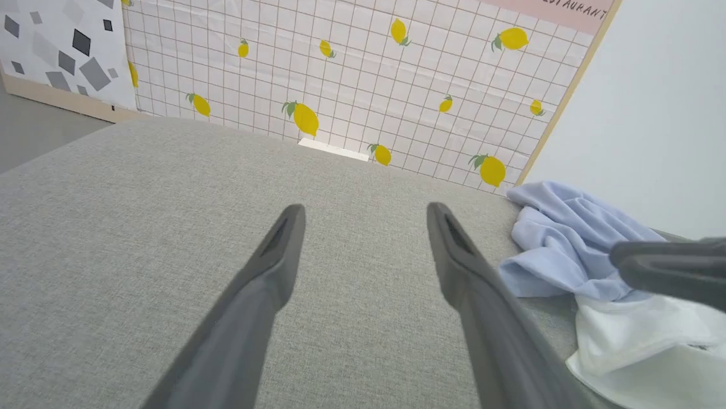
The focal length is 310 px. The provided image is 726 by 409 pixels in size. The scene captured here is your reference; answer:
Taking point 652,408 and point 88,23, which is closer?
point 652,408

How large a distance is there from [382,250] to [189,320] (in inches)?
6.28

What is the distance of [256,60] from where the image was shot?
85.9 centimetres

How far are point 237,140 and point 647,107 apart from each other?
4.002 feet

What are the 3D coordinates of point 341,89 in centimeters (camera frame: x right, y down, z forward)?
(-6.1, -32.9, 87.6)

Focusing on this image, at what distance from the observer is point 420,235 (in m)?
0.319

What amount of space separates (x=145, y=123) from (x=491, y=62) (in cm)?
77.9

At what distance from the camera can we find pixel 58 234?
0.226 m

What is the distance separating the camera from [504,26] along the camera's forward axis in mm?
744

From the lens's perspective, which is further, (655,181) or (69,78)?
(655,181)

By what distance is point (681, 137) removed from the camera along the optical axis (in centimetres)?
99.4

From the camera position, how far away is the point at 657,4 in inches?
32.04

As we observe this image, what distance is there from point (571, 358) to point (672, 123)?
3.859ft

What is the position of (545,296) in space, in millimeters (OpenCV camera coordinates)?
(164, 82, 284)

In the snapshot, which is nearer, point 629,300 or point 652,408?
point 652,408

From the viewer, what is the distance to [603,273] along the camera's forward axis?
298 mm

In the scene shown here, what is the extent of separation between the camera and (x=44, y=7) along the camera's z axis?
831mm

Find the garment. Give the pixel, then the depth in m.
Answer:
[573,240], 0.322 m

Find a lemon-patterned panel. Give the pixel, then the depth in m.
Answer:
[363, 55], 0.819 m
